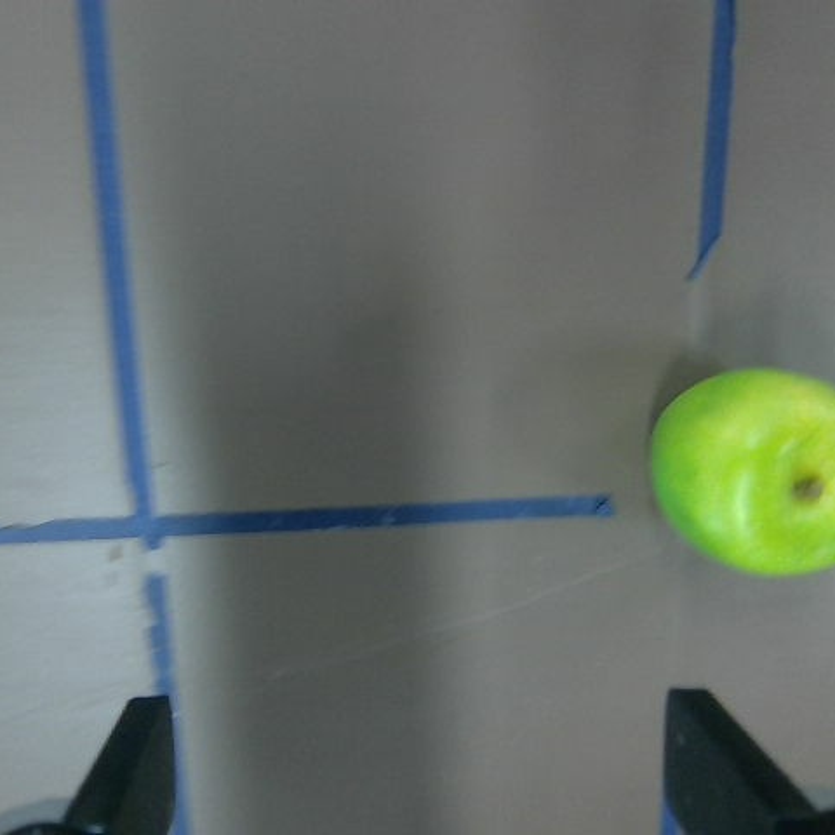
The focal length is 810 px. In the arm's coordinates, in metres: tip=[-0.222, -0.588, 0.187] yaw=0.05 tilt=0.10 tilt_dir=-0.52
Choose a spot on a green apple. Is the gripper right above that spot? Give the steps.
Green apple: at (766, 456)
Spot straight below the gripper: (344, 480)
Error right in the image ≈ 0.154 m
Error up in the image ≈ 0.017 m
Image right, in the arm's axes = (cos(yaw), sin(yaw)) = (cos(0.05), sin(0.05)) = (0.999, 0.050)
Image up, in the arm's axes = (-sin(yaw), cos(yaw)) = (-0.050, 0.999)
Move = error right * image right + error up * image up = 0.154 * (0.999, 0.050) + 0.017 * (-0.050, 0.999) = (0.153, 0.025) m
Goal = tip + move = (-0.222, -0.588) + (0.153, 0.025) = (-0.069, -0.563) m
Length of the move = sqrt(0.153^2 + 0.025^2) = 0.155 m
Lined up (within 0.02 m)? 0.155 >= 0.02, so no
